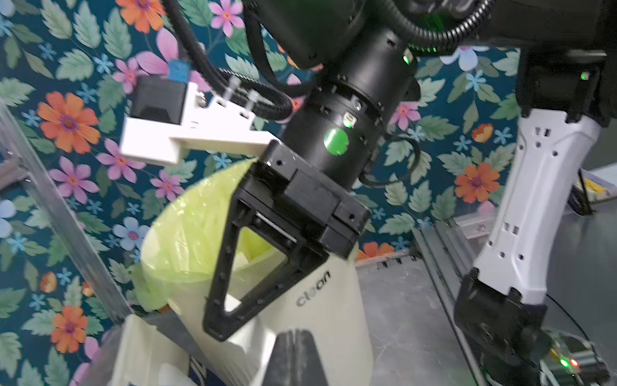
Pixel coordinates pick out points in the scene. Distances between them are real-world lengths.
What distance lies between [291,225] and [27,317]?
2.296 ft

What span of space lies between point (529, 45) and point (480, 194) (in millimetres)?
492

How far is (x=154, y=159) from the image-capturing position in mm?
196

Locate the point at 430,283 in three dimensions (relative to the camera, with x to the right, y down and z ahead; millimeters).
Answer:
(226, 154, 661)

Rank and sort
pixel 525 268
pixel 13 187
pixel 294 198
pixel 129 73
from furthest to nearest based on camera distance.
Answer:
1. pixel 13 187
2. pixel 129 73
3. pixel 525 268
4. pixel 294 198

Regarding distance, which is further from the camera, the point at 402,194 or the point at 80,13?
the point at 402,194

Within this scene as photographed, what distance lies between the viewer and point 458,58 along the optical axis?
1.954 feet

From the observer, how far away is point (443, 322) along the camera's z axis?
58.8cm

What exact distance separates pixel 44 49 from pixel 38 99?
0.09m

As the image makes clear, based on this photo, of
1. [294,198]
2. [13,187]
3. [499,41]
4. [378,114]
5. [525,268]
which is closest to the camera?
[294,198]

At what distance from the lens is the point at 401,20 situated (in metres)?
0.20

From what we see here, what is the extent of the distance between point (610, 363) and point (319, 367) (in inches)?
22.56

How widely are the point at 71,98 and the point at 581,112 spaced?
0.78 metres

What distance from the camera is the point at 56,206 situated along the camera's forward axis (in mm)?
706

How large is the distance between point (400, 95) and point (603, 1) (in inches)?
9.33

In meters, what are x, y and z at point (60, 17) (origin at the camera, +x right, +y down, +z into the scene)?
(-0.435, -0.289, 0.561)

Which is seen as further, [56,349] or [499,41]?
[56,349]

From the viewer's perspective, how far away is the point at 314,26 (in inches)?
7.35

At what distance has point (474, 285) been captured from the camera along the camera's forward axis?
411 millimetres

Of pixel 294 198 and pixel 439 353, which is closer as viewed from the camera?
pixel 294 198

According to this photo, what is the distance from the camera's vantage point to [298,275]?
20.4 cm

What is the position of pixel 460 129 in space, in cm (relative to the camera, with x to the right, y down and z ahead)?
(29.2, -11.7, 65.9)

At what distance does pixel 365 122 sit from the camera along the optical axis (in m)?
0.20
